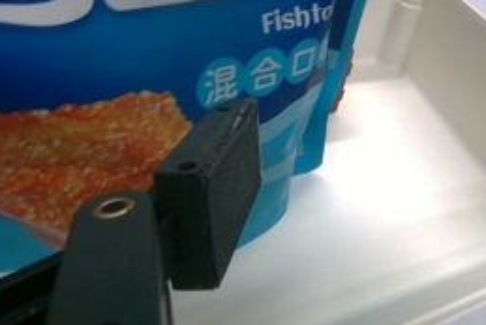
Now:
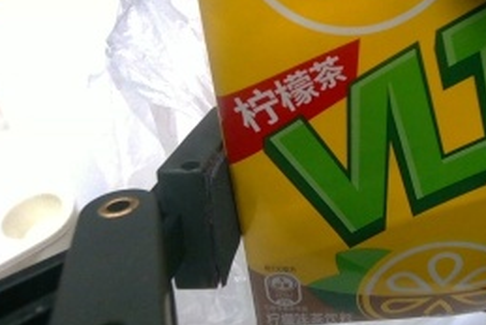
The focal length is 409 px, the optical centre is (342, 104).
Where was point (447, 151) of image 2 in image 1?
out of view
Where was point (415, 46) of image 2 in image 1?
out of view
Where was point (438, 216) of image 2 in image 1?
out of view
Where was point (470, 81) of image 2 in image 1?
out of view
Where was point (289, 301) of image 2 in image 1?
out of view
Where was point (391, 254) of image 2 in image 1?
out of view
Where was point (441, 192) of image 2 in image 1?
out of view
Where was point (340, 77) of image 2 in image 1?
out of view
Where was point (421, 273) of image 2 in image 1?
out of view
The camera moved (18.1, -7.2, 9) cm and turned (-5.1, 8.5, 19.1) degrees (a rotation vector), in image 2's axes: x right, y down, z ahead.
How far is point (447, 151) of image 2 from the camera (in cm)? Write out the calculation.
Same point in image 1: out of view, so can't triangulate
Estimated depth ≈ 7.1 cm
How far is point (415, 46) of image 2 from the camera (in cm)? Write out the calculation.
Same point in image 1: out of view, so can't triangulate
Estimated depth ≈ 6.2 cm
